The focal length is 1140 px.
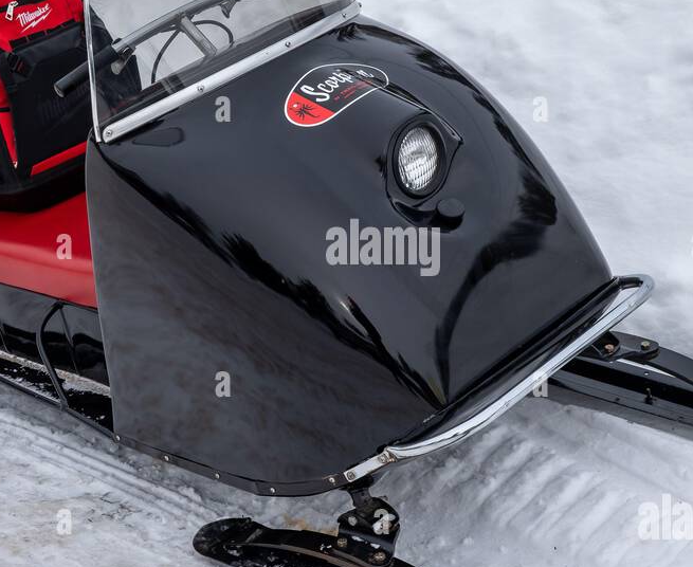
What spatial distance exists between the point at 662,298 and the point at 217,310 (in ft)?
4.88

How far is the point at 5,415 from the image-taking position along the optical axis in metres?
3.51

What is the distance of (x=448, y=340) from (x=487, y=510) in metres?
0.64

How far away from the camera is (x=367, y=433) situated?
2.41 m

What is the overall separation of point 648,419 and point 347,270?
105cm

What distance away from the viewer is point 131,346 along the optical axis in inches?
110

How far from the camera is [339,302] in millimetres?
2394

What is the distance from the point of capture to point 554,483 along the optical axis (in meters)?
2.90

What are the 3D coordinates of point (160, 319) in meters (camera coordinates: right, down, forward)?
(-0.43, 0.09, 2.68)

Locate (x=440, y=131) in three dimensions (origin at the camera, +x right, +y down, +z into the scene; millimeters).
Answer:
(213, -343, 2585)

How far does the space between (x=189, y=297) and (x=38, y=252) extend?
0.79m

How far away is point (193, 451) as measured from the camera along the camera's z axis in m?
2.77

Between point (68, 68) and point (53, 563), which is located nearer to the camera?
point (53, 563)

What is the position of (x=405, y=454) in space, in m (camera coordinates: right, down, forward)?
(0.12, 0.35, 2.33)

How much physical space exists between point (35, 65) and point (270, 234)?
136 cm

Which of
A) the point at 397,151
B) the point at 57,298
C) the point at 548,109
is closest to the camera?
the point at 397,151

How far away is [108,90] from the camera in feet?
8.88

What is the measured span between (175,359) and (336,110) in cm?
69

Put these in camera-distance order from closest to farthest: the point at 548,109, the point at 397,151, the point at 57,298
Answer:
the point at 397,151 < the point at 57,298 < the point at 548,109

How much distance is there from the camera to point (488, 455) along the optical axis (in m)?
3.03

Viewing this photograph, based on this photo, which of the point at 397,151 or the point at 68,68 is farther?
the point at 68,68

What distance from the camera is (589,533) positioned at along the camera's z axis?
2741 mm

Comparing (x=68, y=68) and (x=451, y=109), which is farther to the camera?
(x=68, y=68)
